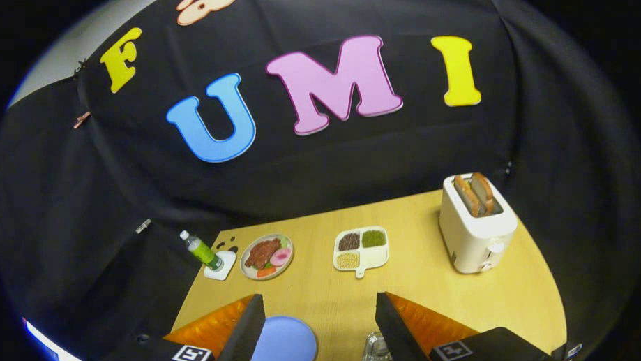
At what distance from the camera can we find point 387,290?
0.47 m

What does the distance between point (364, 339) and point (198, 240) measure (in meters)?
0.64

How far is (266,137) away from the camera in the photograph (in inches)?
31.17

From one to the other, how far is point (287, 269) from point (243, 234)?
37.2 cm

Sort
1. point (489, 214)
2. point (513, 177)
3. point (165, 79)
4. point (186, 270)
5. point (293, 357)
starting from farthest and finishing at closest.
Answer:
point (186, 270)
point (513, 177)
point (165, 79)
point (489, 214)
point (293, 357)

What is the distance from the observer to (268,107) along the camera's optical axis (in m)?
0.74

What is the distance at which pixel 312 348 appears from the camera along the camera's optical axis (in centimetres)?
36.6

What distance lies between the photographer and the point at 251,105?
2.405 ft

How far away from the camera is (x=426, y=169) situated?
0.81m

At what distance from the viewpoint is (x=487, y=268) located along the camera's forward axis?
36.5cm

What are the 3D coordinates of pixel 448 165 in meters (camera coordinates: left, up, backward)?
(-0.490, 0.080, -0.788)

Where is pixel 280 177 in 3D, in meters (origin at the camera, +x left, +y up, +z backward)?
(0.154, 0.017, -0.866)

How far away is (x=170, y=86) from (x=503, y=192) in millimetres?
1481

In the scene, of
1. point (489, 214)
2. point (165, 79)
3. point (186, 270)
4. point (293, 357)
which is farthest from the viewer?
point (186, 270)

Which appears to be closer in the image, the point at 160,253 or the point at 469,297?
the point at 469,297

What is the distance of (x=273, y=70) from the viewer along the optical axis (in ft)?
2.19

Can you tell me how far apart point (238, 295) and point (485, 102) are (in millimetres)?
1153

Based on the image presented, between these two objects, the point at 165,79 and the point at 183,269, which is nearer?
the point at 165,79

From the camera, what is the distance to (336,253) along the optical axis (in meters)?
0.63

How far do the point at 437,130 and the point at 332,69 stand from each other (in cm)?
43.2

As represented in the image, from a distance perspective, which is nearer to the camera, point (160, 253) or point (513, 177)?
point (513, 177)

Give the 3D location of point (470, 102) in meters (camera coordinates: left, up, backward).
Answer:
(-0.534, 0.349, -0.655)

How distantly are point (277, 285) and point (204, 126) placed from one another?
0.70 meters
